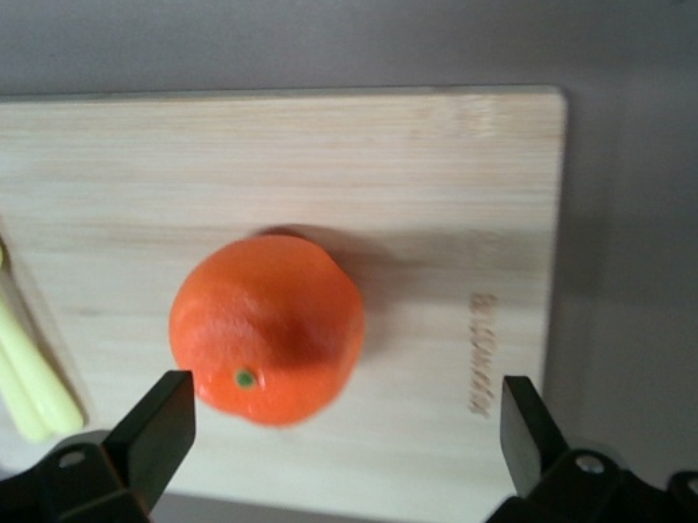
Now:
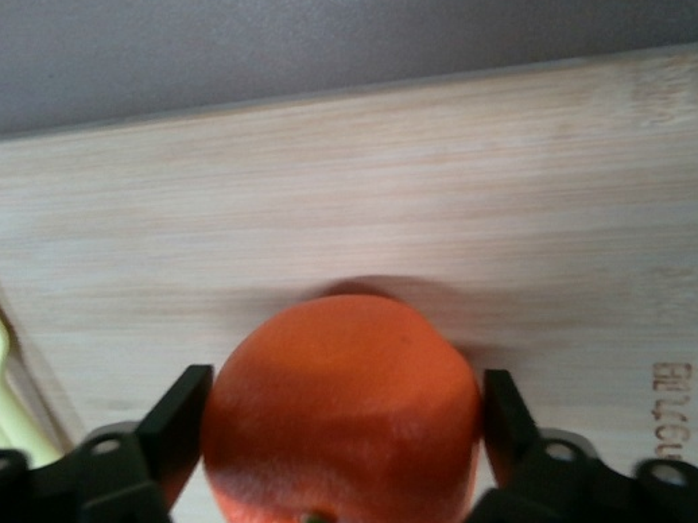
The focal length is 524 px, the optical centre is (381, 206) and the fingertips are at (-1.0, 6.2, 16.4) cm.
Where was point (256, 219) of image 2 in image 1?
[207, 176]
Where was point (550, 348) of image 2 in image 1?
[406, 280]
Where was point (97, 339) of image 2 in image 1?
[76, 259]
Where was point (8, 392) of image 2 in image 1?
[0, 298]
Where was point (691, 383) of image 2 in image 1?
[495, 309]
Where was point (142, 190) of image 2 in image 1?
[121, 149]
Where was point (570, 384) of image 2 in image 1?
[419, 306]
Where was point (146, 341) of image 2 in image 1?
[116, 263]
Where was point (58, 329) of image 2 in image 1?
[44, 250]
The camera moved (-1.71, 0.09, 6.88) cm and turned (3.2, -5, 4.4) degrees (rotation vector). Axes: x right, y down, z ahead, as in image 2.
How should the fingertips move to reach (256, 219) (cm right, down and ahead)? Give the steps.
Match in image 1: (207, 176)
Lens distortion: small
Corrected for the turn = (207, 176) rotated by (-3.2, 5, -4.4) degrees = (256, 217)
Shift in y = 217 - 219 = -2 px, too small to triangulate
Depth by eye ≈ 15.9 cm
Right of the camera = (x - centre x) · depth / focal length = (256 - 381) · 15.9 / 524 = -3.8 cm
Down from the camera = (y - centre y) · depth / focal length = (219 - 206) · 15.9 / 524 = 0.4 cm
Offset = (right, down, depth) - fingertips = (-3.8, 0.4, 15.9) - (-1.0, 6.2, 16.4) = (-2.8, -5.8, -0.5) cm
Between the fingers? no
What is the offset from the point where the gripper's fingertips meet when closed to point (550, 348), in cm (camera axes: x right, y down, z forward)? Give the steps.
Match in image 1: (406, 280)
Lens distortion: small
Corrected for the turn = (406, 280) rotated by (-3.2, 5, -4.4) degrees = (459, 307)
Shift in x = 459 - 550 = -91 px
Pixels from centre = 459 - 381 = 78 px
Depth = (focal length · move right - pixels from centre · move ahead) / shift = (524 · (-1.71) - 78 · 6.88) / (-91) = (-896.04 - 536.64) / (-91) = -1432.68 / (-91) = 15.7 cm
Right of the camera = (x - centre x) · depth / focal length = (550 - 381) · 15.7 / 524 = 5.1 cm
Down from the camera = (y - centre y) · depth / focal length = (348 - 206) · 15.7 / 524 = 4.3 cm
Offset = (right, down, depth) - fingertips = (5.1, 4.3, 15.7) - (-1.0, 6.2, 16.4) = (6.1, -1.9, -0.7) cm
Between the fingers? no
